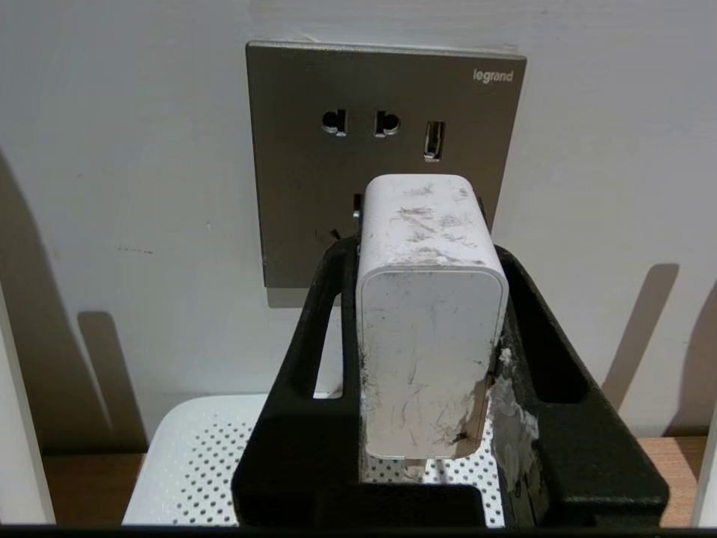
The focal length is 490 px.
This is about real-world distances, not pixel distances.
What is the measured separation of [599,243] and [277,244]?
0.131 meters

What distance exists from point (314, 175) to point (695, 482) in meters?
0.251

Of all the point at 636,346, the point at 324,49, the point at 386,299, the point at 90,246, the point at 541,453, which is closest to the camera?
the point at 541,453

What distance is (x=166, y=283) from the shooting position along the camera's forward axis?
0.201 metres

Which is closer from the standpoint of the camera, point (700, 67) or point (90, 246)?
point (700, 67)

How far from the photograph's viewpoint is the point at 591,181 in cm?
18.1

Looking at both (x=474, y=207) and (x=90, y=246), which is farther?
(x=90, y=246)

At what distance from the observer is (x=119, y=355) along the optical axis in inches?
8.72

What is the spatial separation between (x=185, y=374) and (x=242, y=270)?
0.219 ft

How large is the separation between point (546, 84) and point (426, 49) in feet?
0.145

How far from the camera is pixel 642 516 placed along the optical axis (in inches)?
2.49

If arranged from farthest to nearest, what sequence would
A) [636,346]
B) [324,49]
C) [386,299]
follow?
[636,346], [324,49], [386,299]

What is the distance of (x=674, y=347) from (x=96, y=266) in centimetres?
26.5

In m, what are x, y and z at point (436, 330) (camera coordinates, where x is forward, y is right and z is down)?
(0.099, 0.016, 0.013)

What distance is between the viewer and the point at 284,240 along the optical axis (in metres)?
0.182

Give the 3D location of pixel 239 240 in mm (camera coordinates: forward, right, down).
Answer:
(191, -46, -11)

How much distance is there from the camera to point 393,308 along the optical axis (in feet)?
0.317

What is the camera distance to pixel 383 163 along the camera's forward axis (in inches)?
6.57

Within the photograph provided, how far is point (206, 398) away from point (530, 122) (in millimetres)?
185

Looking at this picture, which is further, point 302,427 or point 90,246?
point 90,246

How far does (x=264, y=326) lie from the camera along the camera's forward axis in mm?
214

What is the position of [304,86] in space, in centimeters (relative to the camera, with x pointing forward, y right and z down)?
(15.2, -1.7, -5.7)

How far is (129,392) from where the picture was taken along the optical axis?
234 millimetres
